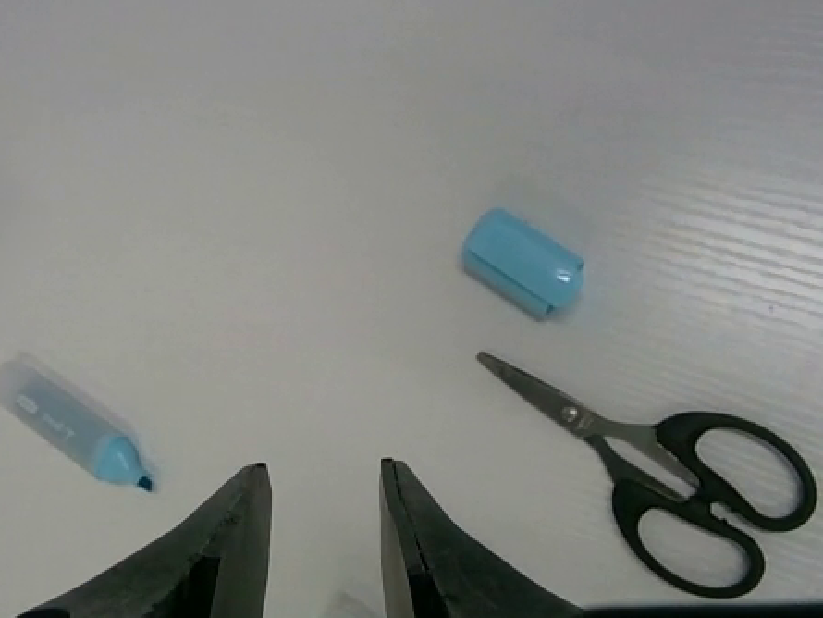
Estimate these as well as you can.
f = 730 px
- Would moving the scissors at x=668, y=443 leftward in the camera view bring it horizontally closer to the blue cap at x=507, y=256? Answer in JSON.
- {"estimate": "yes"}
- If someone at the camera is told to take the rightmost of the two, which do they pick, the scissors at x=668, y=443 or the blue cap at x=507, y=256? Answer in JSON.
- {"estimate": "the scissors"}
